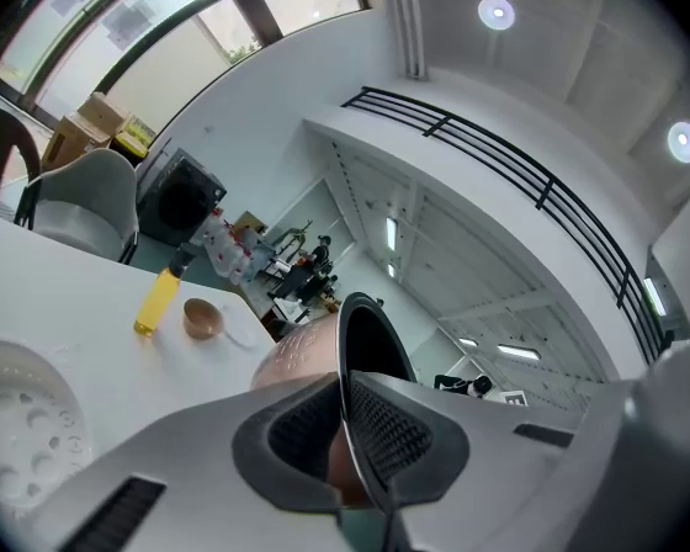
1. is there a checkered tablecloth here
no
